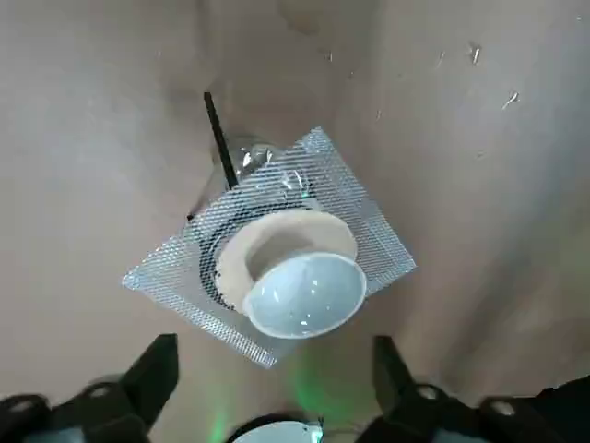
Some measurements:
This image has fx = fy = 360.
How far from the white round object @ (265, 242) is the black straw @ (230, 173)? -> approx. 6.2 centimeters
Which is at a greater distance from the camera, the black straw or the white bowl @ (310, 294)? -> the black straw
